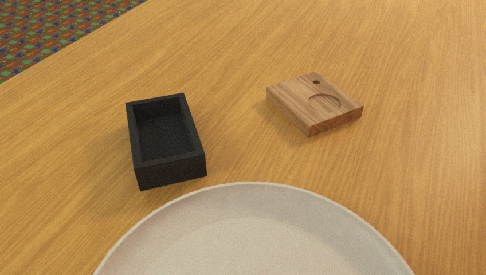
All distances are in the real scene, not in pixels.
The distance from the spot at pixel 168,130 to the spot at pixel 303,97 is 6.9 inches.
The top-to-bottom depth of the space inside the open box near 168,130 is 1.0 inches.
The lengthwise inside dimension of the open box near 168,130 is 4.0 inches.
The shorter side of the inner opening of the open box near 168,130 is 2.2 inches.
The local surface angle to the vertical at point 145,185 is 0 deg.
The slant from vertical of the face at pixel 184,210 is 55 deg.
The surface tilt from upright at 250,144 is 90 deg.
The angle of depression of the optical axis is 41 deg.
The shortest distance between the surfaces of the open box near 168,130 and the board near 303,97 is 4.4 inches.
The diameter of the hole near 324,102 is 1.7 inches.
